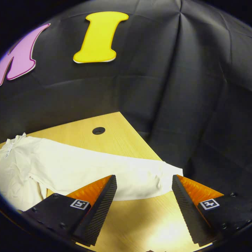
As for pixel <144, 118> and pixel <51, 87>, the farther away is pixel <144, 118>.
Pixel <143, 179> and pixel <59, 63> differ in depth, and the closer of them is pixel <143, 179>.
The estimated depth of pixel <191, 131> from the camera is 50 centimetres.
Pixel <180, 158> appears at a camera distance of 61 centimetres.
